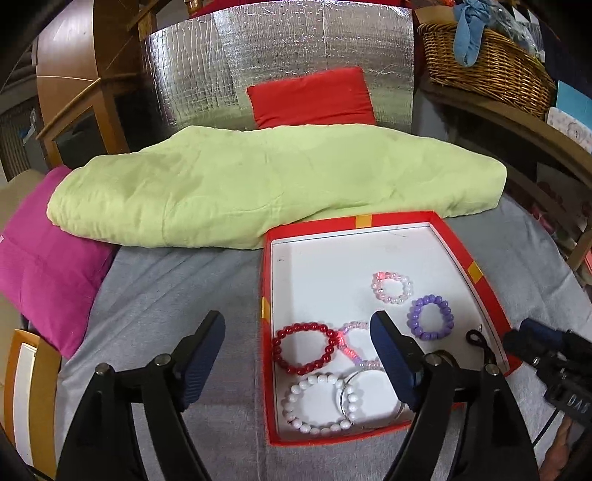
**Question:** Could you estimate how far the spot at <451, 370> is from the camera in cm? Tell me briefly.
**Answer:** 6.0 cm, roughly.

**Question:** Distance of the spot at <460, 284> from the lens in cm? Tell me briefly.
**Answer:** 23.7 cm, roughly.

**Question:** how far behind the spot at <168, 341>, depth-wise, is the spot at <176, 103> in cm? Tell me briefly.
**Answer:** Something like 39.2 cm.

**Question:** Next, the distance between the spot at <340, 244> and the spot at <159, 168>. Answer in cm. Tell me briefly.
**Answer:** About 32.7 cm, straight-line.

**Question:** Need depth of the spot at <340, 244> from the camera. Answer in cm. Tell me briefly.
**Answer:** About 30.9 cm.

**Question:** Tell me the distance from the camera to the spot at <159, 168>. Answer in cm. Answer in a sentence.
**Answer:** That's 32.2 cm.

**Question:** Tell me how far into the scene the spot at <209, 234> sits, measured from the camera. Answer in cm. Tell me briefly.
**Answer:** Maybe 28.3 cm.

